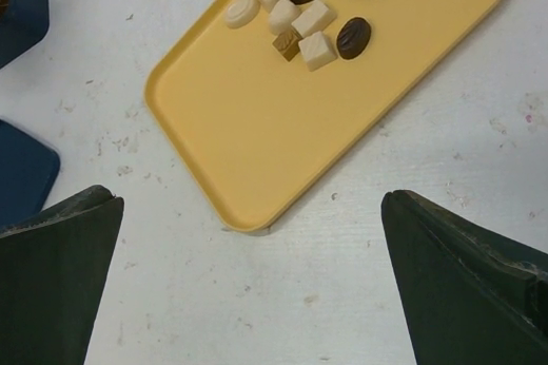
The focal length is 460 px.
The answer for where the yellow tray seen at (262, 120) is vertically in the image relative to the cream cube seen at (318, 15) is down.
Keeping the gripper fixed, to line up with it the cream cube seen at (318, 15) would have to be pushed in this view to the left.
